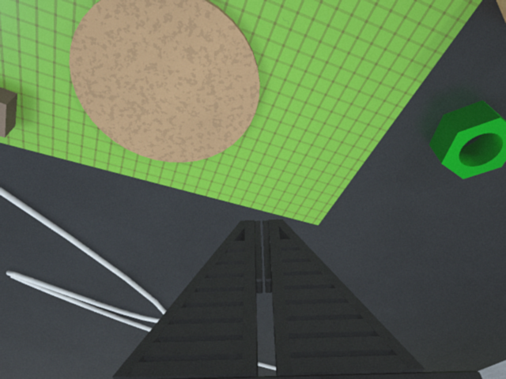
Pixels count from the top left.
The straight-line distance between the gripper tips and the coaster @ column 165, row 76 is 121mm.
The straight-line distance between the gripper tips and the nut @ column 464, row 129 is 154mm.
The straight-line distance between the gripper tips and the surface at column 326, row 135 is 130mm.
